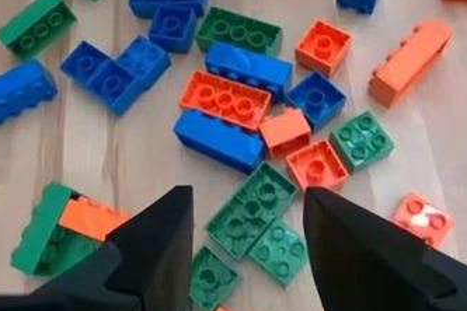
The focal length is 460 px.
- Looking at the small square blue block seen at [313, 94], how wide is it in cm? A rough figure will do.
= 4
